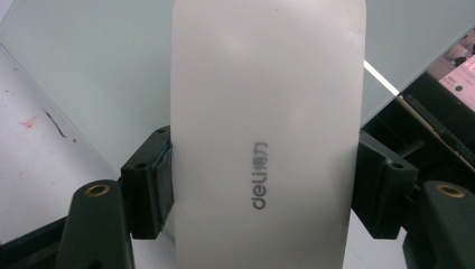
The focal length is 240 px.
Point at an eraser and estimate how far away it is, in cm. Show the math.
Location: (263, 139)
Endpoints: (171, 134), (359, 134)
Size in the image = 359 − 171 = 188 px
Real size ≈ 6.4 cm
Depth = focal length × real size ÷ size in the image = 240 × 6.4 ÷ 188 = 8.2 cm
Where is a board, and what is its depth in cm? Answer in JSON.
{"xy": [84, 67], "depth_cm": 15.3}
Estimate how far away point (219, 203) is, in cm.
8.8
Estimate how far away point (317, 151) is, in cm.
8.3
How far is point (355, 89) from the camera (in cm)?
8.0
